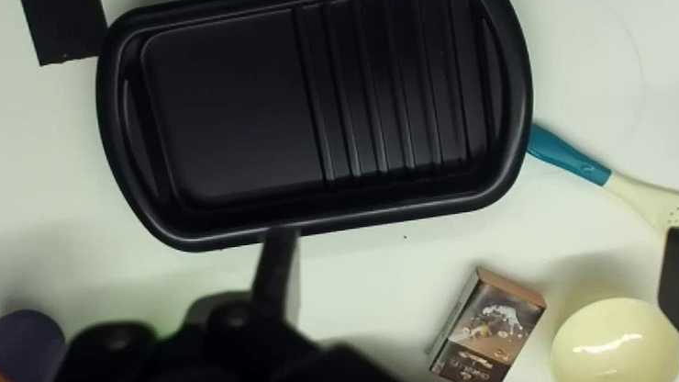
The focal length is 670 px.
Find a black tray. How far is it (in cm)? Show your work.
Position in the image: (226, 116)
Endpoints: (103, 146), (530, 68)
Size in the image = sqrt((530 - 103)^2 + (146 - 68)^2) = 434 px
Physical size ≈ 26.0 cm
Distance = focal length * physical size / size in the image = 670 * 26.0 / 434 = 40.1 cm
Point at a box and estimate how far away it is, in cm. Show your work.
Position in the image: (488, 331)
Endpoints: (451, 313), (519, 352)
Size in the image = sqrt((519 - 451)^2 + (352 - 313)^2) = 78 px
Physical size ≈ 5.1 cm
Distance = focal length * physical size / size in the image = 670 * 5.1 / 78 = 43.8 cm
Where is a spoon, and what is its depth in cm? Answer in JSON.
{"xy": [662, 203], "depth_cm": 42.3}
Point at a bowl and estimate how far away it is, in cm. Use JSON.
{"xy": [616, 363], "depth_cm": 44.7}
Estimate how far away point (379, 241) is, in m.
0.449
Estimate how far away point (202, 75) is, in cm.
42.7
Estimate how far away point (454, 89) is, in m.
0.417
